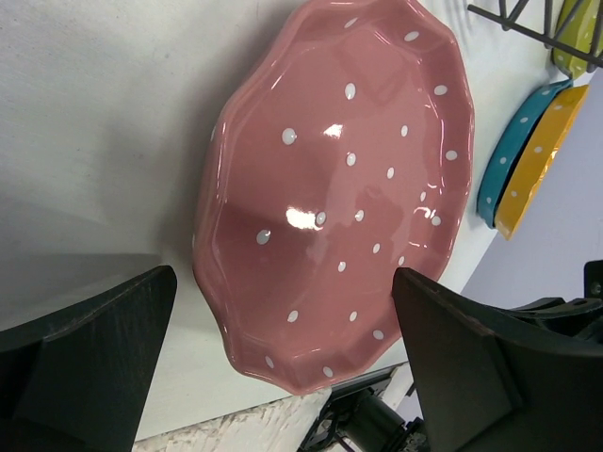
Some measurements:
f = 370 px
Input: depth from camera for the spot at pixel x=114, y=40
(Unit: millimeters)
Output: Roughly 105 millimeters from the viewpoint.
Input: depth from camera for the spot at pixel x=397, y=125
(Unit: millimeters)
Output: Roughly 207 millimeters from the viewpoint.
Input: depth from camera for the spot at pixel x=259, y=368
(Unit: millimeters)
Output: Roughly 174 millimeters from the viewpoint.
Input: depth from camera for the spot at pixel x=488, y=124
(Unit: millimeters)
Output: Roughly 365 millimeters from the viewpoint.
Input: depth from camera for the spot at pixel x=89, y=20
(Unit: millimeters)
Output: Roughly 99 millimeters from the viewpoint.
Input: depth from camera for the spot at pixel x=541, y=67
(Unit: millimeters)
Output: Roughly 400 millimeters from the viewpoint.
